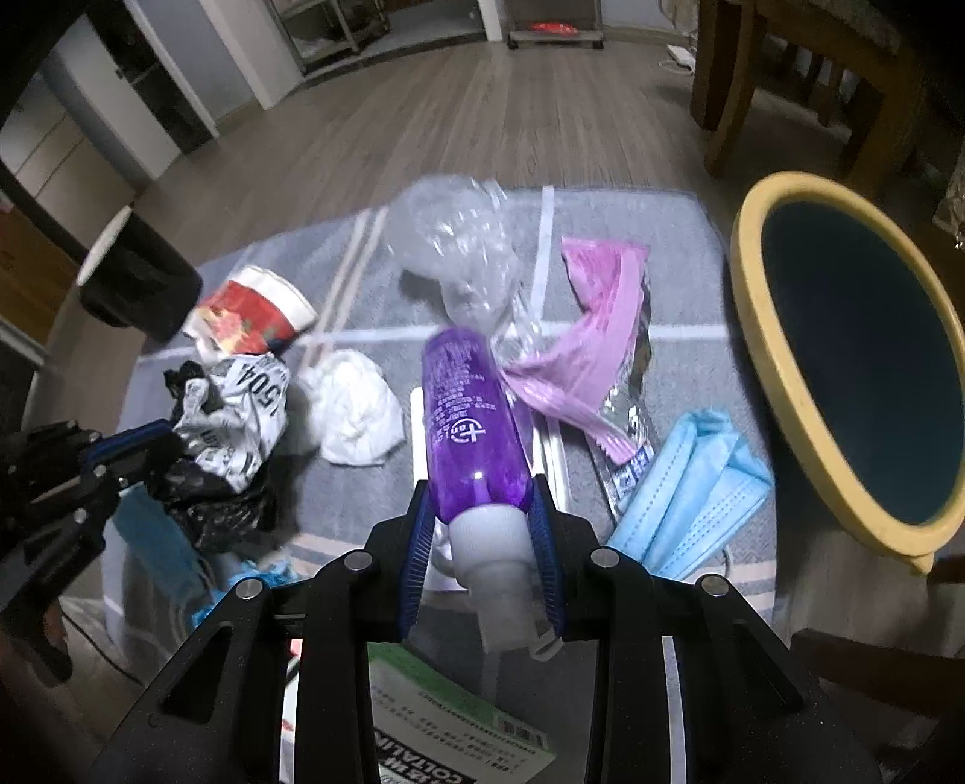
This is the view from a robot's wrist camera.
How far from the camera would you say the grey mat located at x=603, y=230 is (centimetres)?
19.8 centimetres

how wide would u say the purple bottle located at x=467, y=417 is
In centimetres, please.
3.0 centimetres

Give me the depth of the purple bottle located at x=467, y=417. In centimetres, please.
11.8 centimetres

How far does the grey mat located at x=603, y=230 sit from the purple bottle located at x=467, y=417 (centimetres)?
15.4 centimetres

